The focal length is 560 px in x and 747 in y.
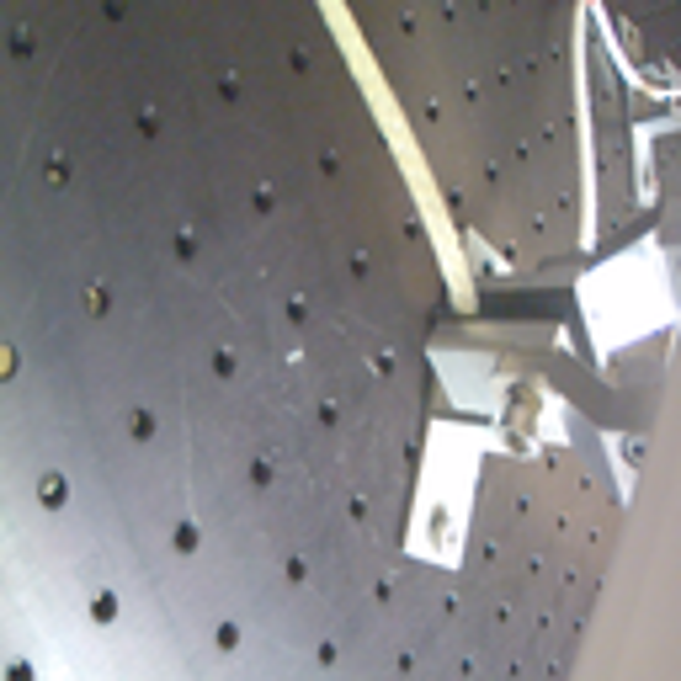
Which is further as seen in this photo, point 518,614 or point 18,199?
point 518,614

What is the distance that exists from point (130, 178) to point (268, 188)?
0.127 feet

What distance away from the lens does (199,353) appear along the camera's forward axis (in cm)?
13.5

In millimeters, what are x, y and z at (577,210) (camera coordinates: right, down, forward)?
(114, -46, 245)

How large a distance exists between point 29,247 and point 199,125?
49 mm

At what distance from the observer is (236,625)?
139 mm

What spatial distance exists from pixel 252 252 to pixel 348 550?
71 millimetres

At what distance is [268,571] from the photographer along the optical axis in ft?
0.475

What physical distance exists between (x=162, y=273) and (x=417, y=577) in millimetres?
110

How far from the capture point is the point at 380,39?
0.174 meters

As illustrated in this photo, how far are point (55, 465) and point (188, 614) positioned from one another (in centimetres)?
4.4

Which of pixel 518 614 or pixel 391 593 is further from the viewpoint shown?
pixel 518 614

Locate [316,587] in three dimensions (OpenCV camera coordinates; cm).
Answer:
(-0.5, 5.3, 15.4)

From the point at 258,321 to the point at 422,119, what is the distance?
0.083 meters

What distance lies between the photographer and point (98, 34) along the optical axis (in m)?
0.119

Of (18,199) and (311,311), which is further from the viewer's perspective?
(311,311)

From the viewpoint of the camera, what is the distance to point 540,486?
222 mm

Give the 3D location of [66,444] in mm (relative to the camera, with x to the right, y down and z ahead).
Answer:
(-60, 18, 115)

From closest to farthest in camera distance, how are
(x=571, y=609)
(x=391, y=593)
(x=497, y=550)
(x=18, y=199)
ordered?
(x=18, y=199)
(x=391, y=593)
(x=497, y=550)
(x=571, y=609)

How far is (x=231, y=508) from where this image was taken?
139 mm

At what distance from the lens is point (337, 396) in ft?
0.525

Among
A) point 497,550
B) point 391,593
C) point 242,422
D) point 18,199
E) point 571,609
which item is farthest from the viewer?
point 571,609

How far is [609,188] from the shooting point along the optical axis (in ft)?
0.882
